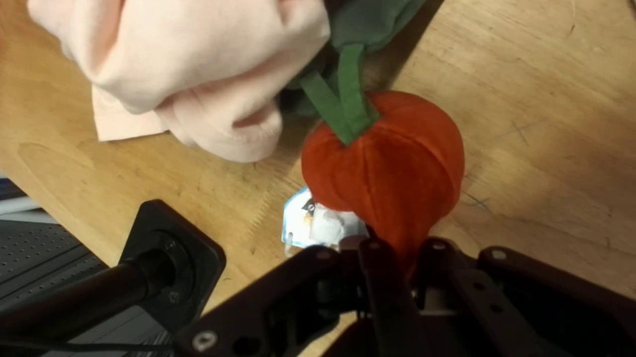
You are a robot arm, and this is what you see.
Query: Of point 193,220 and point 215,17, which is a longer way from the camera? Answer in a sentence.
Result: That would be point 193,220.
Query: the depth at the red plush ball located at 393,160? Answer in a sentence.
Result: I'd say 5.4 inches.
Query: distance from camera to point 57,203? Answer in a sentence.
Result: It's 12.0 inches away.
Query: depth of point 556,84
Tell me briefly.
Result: Looks like 6.5 inches.
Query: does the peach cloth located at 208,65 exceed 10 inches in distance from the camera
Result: no
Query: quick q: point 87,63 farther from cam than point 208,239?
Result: no
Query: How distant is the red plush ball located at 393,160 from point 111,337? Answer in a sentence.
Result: The distance is about 38.6 inches.
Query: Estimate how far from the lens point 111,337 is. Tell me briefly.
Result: 34.3 inches from the camera.
